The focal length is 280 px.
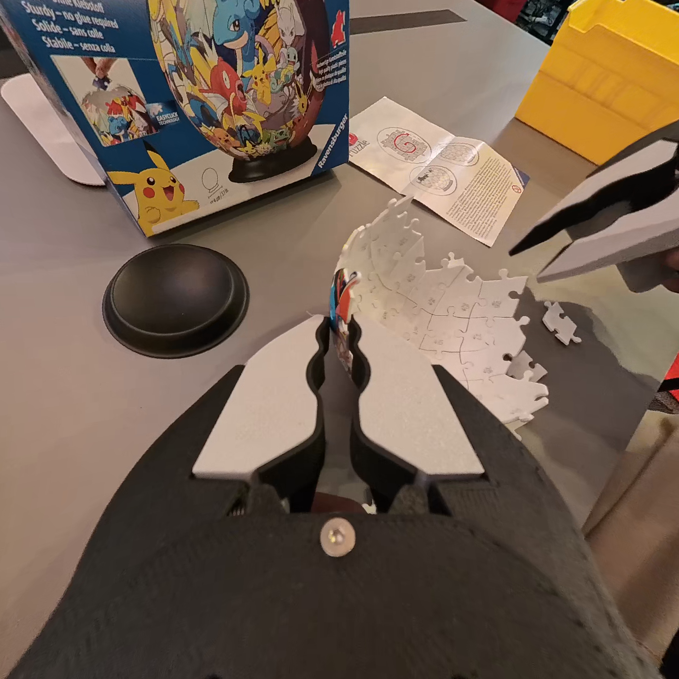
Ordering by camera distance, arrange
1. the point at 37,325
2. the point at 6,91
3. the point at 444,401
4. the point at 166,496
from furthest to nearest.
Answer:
the point at 6,91, the point at 37,325, the point at 444,401, the point at 166,496

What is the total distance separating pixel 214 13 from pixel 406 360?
216 mm

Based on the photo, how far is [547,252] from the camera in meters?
0.286

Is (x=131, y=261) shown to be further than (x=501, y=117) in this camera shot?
No

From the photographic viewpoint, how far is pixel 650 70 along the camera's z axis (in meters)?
0.297

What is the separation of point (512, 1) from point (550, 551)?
366.9 centimetres

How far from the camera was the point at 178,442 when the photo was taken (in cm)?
6.9

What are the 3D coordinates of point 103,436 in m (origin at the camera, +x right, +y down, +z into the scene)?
(-0.129, 0.053, 0.155)

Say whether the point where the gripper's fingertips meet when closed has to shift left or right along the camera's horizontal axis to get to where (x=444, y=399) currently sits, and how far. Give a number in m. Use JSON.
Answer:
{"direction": "right", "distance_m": 0.029}

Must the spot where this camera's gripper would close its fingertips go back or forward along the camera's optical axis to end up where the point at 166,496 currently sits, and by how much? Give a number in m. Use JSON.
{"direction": "back", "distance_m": 0.084}

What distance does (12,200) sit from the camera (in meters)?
0.209

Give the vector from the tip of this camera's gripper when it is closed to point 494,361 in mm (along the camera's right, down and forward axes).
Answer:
(97, 24, 35)

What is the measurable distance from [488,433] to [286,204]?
0.815 ft

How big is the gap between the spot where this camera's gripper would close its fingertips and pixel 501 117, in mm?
451

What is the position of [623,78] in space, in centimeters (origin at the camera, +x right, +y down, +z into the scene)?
(31.2, -28.6, 31.2)

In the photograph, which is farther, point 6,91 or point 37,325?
point 6,91

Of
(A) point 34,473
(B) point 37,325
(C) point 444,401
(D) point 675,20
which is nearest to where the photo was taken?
(C) point 444,401

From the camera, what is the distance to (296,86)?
205 mm

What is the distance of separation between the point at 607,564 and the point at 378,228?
26.0cm

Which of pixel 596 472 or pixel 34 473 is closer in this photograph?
pixel 34 473

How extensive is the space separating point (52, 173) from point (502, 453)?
1.142 feet

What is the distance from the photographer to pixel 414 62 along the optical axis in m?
0.424

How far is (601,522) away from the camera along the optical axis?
0.202m

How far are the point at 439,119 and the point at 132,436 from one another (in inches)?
18.23

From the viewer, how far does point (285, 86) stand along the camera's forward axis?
201mm

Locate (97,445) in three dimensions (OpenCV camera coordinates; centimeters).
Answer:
(-13.0, 5.7, 15.3)

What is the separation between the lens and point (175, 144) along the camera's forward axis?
179mm
